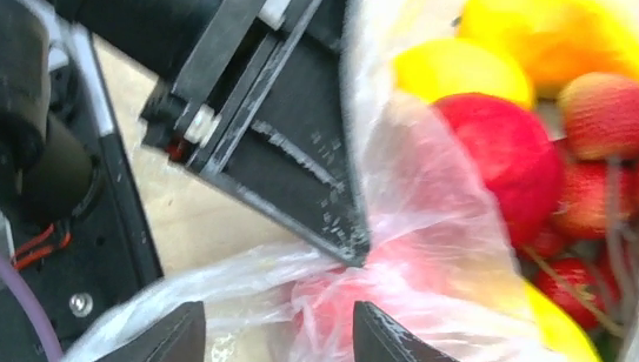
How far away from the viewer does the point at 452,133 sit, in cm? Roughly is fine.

The depth is 22 cm.

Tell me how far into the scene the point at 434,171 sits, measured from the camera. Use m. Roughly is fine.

Somewhere near 0.21 m.

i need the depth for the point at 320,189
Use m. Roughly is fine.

It's about 0.19 m away.

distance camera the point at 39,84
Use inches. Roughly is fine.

9 in from the camera.

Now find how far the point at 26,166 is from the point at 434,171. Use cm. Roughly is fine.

My estimate is 19 cm.

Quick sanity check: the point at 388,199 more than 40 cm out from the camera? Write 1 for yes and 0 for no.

0

